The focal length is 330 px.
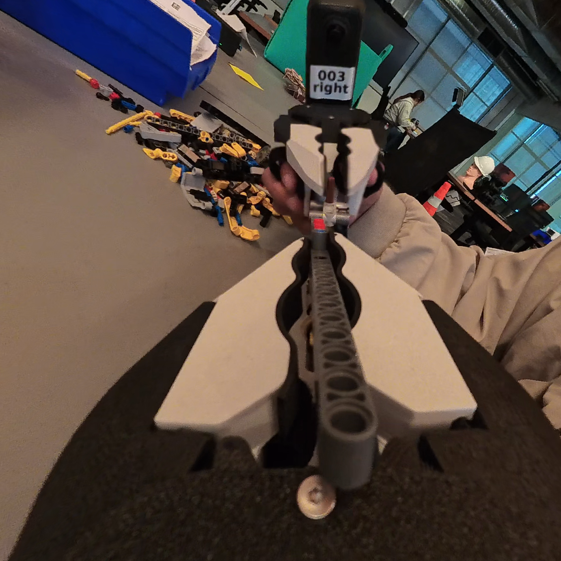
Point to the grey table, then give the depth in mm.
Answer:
(39, 217), 235 mm

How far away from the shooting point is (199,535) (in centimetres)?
4.9

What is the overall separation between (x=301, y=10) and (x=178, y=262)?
129.7 centimetres

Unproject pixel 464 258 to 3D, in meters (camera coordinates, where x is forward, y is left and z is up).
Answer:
(0.404, -0.249, 0.030)

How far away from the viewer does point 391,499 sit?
4.9 cm

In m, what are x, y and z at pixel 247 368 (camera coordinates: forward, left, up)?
(0.077, 0.007, -0.020)

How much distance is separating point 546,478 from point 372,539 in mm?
33

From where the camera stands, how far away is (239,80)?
2.556ft

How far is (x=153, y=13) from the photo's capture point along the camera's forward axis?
1.214 feet

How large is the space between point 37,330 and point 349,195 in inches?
7.12

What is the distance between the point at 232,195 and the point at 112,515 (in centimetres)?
33.4

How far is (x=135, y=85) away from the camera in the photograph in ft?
1.410

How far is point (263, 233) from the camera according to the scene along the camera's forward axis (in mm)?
368

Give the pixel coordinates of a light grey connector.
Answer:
(326, 213)

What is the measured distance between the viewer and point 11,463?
149mm

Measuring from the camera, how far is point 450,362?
0.238 feet

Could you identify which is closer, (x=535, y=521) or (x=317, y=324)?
(x=535, y=521)
